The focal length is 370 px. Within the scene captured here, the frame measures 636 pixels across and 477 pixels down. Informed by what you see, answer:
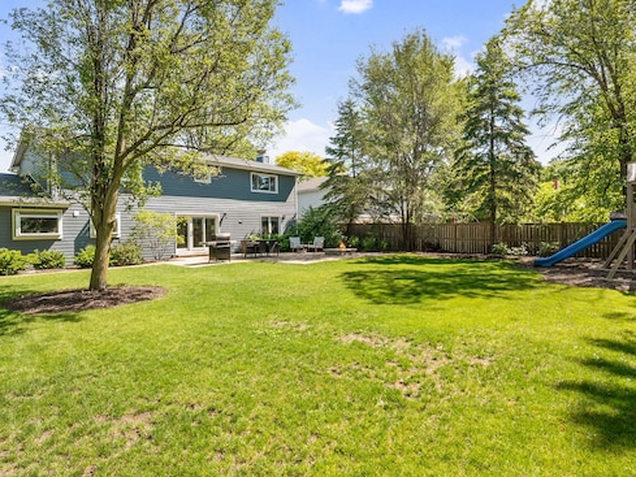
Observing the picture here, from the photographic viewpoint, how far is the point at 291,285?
941 centimetres

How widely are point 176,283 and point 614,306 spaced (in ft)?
31.6

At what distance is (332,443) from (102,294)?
24.0 feet

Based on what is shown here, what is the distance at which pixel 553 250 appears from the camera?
16.0m

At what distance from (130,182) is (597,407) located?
9.79m

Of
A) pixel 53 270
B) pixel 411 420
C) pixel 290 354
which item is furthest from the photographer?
pixel 53 270

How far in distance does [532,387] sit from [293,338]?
2.84 meters

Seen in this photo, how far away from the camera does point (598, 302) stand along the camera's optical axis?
301 inches

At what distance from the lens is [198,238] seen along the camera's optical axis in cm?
1982

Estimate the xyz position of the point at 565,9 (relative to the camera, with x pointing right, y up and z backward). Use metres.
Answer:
(8.42, 7.90, -13.27)

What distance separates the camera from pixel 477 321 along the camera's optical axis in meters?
6.15

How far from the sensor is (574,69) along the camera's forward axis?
14040 mm

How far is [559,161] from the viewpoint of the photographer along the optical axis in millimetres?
16418

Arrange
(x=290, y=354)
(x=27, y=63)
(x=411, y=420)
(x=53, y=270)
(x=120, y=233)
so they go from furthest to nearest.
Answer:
(x=120, y=233) → (x=53, y=270) → (x=27, y=63) → (x=290, y=354) → (x=411, y=420)

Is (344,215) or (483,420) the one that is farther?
(344,215)

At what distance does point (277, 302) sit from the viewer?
7522mm

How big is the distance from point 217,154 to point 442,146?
14.8m

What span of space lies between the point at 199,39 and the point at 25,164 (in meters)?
17.9

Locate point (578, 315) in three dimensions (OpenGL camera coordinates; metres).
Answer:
(4.25, -1.25, -6.60)

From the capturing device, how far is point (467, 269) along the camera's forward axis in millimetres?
12631

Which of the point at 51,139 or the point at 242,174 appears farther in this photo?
the point at 242,174

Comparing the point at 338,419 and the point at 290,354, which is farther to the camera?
the point at 290,354

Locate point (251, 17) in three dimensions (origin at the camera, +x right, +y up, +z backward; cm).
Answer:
(-141, 464, -746)
